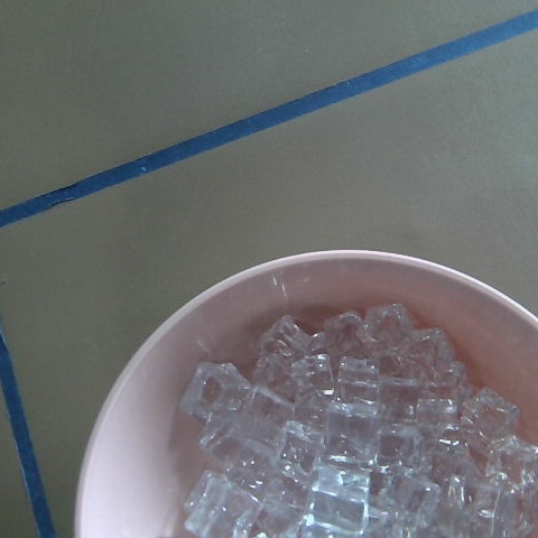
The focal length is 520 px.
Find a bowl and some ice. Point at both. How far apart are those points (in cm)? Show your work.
Bowl: at (142, 465), depth ≈ 22.6 cm
Ice: at (218, 389), depth ≈ 24.6 cm
Offset across the image ≈ 4.1 cm
Depth offset = 24.6 − 22.6 = 2.0 cm
Distance = √(offset across the image² + depth offset²) = √(4.1² + 2.0²) = 4.6 cm
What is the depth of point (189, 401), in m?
0.244
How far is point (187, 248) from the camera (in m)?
0.300
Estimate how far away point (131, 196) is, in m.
0.306
